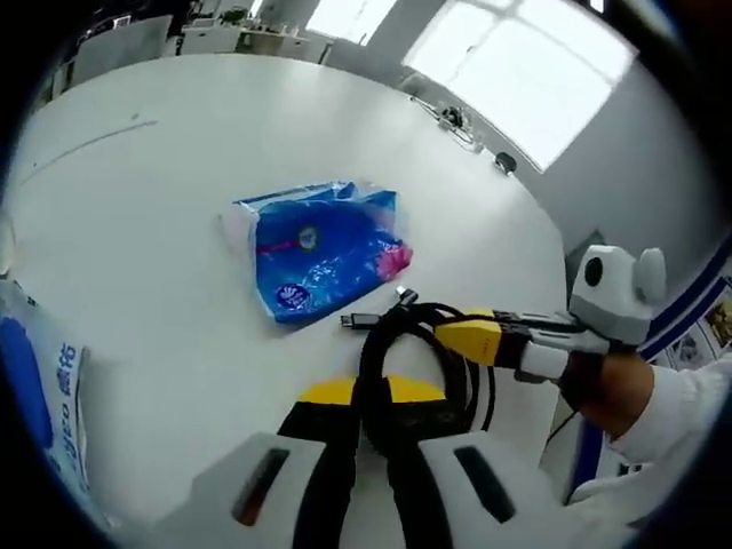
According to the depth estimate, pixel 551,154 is 1333 mm from the camera.
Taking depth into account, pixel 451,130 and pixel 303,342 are 1087 mm apart.
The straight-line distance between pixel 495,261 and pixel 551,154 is 1823 mm.
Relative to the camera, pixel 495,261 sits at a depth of 322 mm.
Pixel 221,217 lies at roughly 149 mm from the camera.
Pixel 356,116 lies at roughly 406 mm from the camera.
